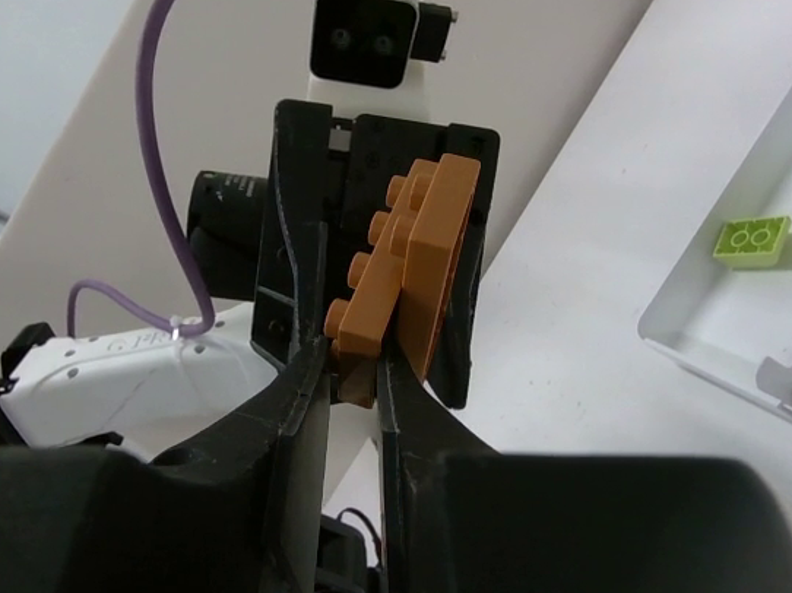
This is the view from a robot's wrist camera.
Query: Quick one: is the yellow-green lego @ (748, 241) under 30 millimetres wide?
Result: No
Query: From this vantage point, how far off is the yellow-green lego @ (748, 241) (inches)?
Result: The yellow-green lego @ (748, 241) is at a depth of 16.7 inches.
